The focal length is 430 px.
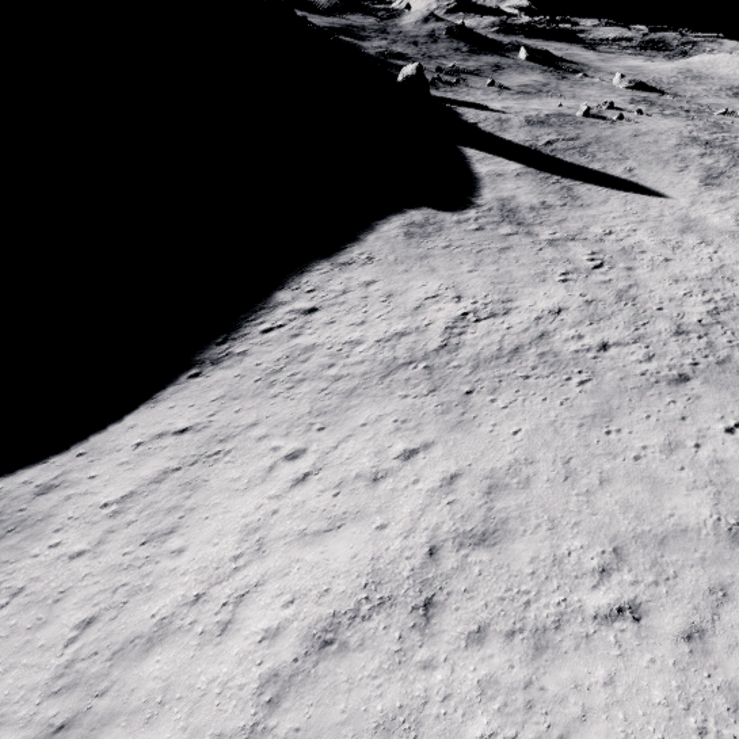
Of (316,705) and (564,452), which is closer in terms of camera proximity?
(316,705)

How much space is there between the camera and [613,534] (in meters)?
10.4

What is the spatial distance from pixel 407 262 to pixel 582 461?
1491 centimetres

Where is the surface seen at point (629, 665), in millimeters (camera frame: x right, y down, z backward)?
(4847, 5541, -8047)

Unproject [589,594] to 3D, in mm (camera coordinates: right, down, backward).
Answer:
(4641, 4798, -9180)

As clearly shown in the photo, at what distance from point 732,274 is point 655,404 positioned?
48.8ft

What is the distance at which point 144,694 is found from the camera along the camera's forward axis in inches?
308

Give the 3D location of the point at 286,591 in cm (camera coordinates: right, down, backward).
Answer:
(-188, 502, -946)

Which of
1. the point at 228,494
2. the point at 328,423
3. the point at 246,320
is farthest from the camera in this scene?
the point at 246,320

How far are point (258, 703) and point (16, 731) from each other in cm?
433

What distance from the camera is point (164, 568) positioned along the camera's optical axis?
9.99m

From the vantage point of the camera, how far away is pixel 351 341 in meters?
18.1

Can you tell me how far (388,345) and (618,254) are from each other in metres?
17.0

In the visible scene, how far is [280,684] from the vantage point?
7.94m

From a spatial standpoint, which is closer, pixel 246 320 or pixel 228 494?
pixel 228 494

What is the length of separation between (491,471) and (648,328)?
11185 millimetres

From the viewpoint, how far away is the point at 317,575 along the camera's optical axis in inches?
385

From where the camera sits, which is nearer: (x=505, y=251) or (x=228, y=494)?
(x=228, y=494)

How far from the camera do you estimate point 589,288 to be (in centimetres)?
2187

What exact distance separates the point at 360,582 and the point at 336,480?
10.2 ft

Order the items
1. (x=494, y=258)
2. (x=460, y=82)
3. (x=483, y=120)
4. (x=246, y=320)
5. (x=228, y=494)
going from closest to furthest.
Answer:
(x=228, y=494)
(x=246, y=320)
(x=494, y=258)
(x=483, y=120)
(x=460, y=82)

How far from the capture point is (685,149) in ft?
147

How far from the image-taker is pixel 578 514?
10.9 meters
